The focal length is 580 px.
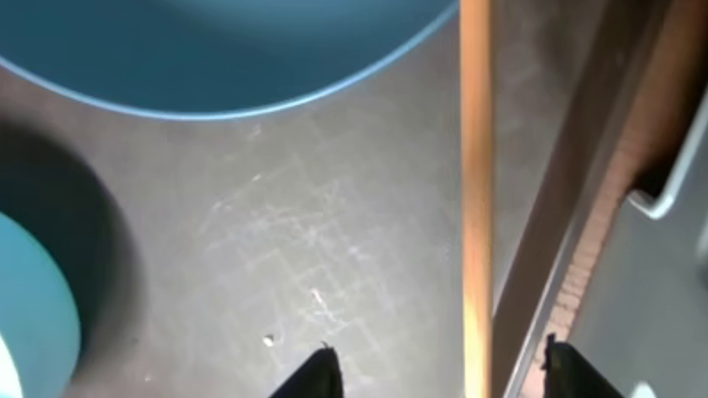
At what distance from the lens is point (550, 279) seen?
19.3 centimetres

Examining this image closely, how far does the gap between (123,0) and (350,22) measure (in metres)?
0.075

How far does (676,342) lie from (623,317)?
0.102 feet

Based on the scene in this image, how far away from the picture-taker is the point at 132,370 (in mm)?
249

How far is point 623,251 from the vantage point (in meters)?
0.171

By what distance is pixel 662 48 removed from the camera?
166 mm

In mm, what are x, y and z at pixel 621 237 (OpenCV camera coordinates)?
(86, 12, 174)

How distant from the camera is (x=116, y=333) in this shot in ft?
0.804

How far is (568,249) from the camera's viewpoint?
0.189 meters

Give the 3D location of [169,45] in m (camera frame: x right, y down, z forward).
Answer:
(-0.054, -0.046, 0.180)

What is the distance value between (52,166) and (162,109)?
94mm

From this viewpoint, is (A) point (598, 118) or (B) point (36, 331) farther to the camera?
(B) point (36, 331)

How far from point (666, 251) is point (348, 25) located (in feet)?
0.351

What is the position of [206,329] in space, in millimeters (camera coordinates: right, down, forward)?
(-56, 51, 235)

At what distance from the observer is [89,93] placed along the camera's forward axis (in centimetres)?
16.0

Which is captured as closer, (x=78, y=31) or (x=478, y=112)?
(x=478, y=112)

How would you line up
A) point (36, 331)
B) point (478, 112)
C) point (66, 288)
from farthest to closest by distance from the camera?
point (66, 288)
point (36, 331)
point (478, 112)

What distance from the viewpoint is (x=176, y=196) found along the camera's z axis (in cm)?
22.0

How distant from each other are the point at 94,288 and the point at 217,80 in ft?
0.391

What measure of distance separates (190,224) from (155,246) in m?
0.018

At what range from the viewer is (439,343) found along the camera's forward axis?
214 millimetres

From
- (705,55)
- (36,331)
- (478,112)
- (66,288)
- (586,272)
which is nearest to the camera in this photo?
(478,112)

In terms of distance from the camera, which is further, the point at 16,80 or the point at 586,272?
the point at 16,80
